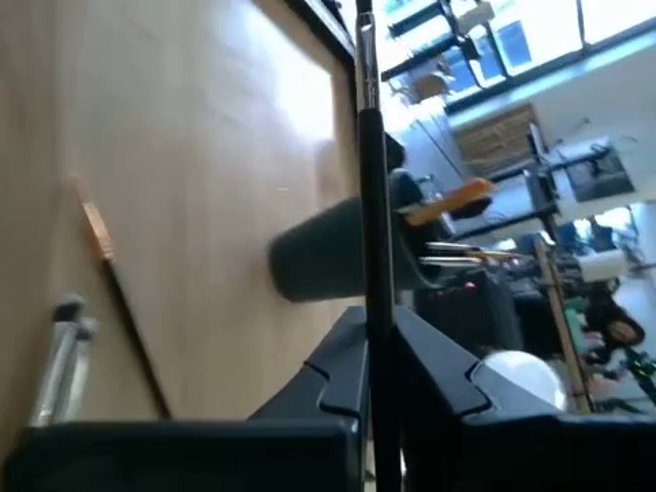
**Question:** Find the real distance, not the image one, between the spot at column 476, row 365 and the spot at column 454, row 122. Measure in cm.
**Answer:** 515cm

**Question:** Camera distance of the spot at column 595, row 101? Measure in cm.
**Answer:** 433cm

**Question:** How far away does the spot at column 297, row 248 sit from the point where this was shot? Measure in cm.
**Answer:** 31cm

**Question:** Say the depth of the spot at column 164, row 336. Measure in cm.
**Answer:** 23cm

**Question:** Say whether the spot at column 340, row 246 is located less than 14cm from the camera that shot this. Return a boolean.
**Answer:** false

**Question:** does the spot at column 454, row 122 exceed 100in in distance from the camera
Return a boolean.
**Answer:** true

